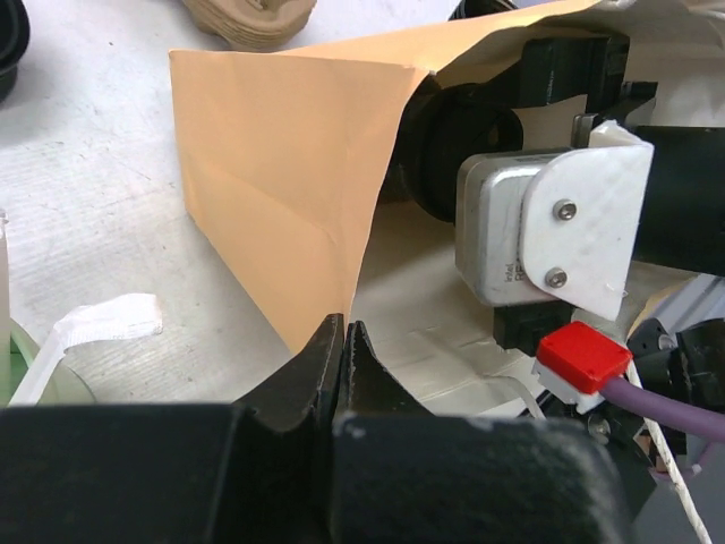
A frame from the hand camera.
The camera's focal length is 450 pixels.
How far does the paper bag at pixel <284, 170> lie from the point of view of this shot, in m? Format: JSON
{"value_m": 0.15}
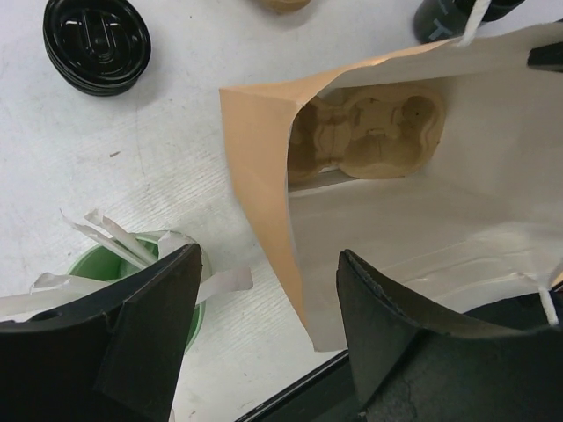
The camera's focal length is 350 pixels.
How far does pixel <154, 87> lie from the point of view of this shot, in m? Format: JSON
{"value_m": 0.41}
